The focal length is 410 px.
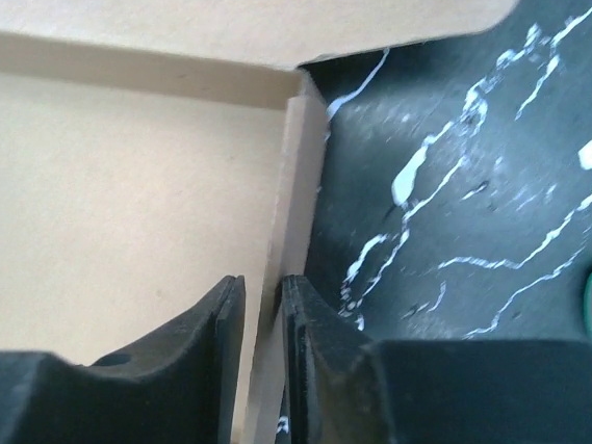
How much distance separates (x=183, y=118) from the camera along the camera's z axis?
7.62 inches

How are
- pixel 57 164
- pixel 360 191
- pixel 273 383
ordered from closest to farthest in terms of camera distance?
pixel 273 383 < pixel 360 191 < pixel 57 164

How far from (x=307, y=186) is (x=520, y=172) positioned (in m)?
0.088

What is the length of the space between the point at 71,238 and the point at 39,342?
0.065m

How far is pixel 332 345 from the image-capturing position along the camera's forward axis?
7.7 centimetres

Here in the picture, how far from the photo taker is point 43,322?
21.8 cm

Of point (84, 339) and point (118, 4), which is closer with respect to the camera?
point (118, 4)

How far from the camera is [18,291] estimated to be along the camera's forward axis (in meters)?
0.218

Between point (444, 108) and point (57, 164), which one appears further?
point (57, 164)

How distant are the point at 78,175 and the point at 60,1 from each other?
3.22 inches

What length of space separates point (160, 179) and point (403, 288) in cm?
12.7

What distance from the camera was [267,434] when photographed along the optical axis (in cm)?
17.3

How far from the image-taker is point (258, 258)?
0.196 meters

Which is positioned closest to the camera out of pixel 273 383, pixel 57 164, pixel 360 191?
pixel 273 383

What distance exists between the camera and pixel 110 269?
8.23 inches

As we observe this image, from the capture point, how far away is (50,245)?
21.3cm

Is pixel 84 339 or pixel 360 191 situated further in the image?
pixel 84 339

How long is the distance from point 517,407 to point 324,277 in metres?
0.165

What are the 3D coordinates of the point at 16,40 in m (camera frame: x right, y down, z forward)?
(-0.129, -0.084, 0.186)

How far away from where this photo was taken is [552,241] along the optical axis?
6.76 inches

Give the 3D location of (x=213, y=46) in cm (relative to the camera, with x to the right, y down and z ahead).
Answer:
(-3.6, -7.8, 18.2)

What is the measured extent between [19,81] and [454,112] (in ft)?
0.693

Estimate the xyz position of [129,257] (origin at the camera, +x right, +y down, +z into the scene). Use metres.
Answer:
(-0.085, 0.018, 0.207)
